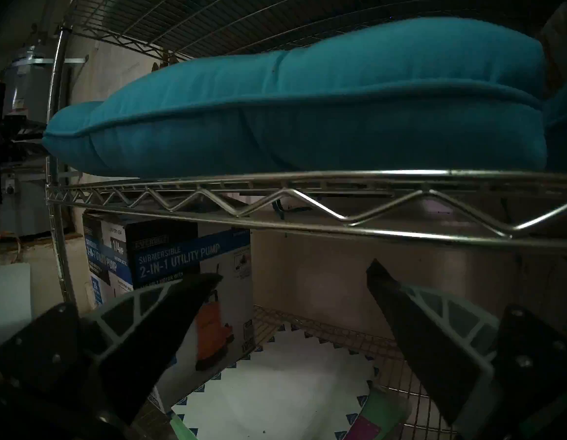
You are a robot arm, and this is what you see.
Give me the direct distance from the spot at pixel (88, 62) to the spot at pixel (304, 383). Use millimeters. Answer in JSON. -> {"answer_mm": 2240}
Give me the direct distance from the spot at pixel (493, 256) to the spot at pixel (303, 256). Use millimeters. Answer in JSON. -> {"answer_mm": 462}
Give me the direct distance from the spot at pixel (205, 338) to the spot at pixel (269, 280). Use millimeters. Answer in JSON. -> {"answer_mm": 356}
Which lies at the greater depth: the spot at pixel (349, 368) or the spot at pixel (303, 256)? Answer in JSON. -> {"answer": "spot at pixel (303, 256)"}
I want the one farther from the camera, the spot at pixel (88, 62) or the spot at pixel (205, 338). Answer in JSON. -> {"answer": "spot at pixel (88, 62)"}
